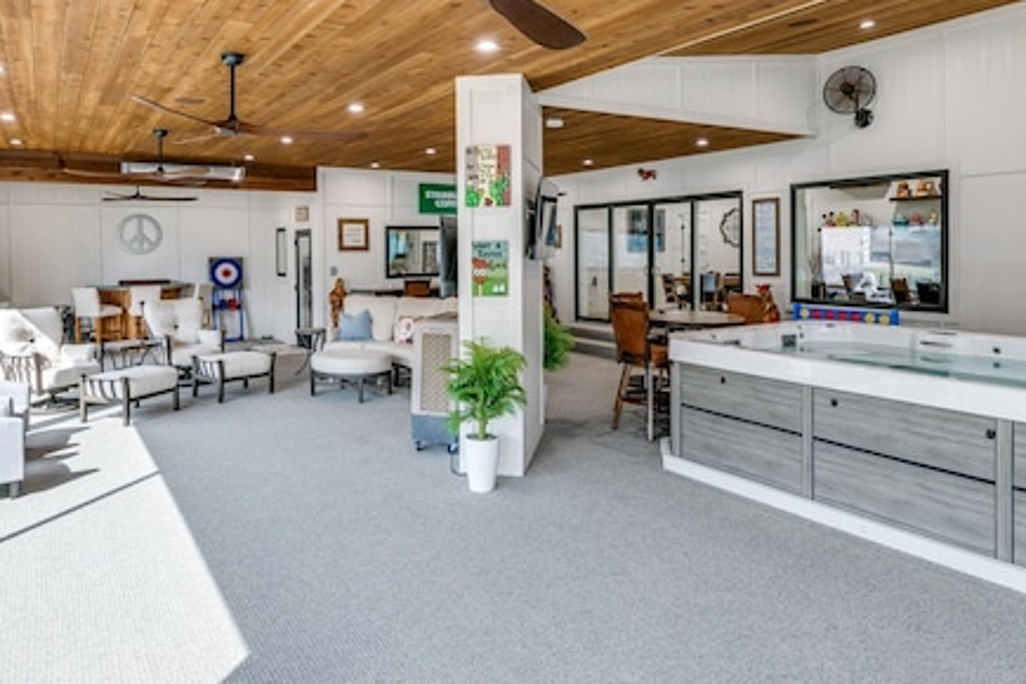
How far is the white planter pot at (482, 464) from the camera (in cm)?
445.3
